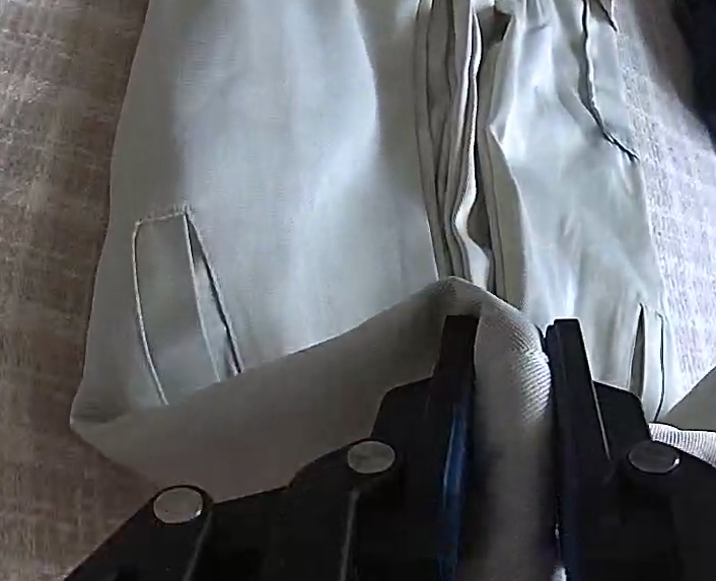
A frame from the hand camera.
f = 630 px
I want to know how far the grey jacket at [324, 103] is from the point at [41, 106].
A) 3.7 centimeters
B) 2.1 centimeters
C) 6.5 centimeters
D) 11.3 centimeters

D

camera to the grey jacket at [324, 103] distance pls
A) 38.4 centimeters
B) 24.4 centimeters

B

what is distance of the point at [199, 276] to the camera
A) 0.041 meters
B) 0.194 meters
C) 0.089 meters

B

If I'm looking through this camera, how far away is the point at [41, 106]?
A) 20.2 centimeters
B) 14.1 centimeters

A

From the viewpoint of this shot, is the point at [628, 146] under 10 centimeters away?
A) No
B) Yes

A

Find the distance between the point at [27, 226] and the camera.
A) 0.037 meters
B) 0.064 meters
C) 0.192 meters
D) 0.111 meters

C

